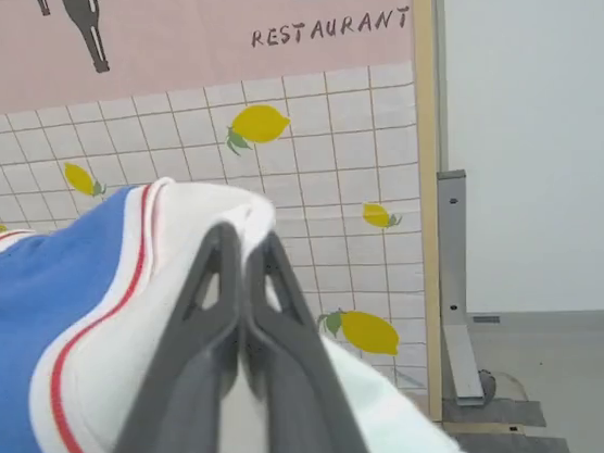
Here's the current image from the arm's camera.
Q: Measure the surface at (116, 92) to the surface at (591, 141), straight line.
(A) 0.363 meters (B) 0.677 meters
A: (B)
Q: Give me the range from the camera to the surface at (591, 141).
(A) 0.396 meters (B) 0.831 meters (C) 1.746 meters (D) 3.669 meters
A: (B)
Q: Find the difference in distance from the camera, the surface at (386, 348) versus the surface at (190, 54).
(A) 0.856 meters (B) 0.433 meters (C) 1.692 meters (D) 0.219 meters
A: (D)
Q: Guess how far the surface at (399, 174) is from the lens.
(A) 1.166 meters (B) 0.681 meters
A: (B)
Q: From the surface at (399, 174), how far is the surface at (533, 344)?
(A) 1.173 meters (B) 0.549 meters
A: (B)
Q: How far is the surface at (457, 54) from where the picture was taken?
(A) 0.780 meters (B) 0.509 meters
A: (A)
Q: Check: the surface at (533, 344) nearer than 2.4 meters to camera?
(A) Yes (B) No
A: (A)
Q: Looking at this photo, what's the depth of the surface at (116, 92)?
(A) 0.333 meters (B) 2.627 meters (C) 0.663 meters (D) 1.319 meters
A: (C)
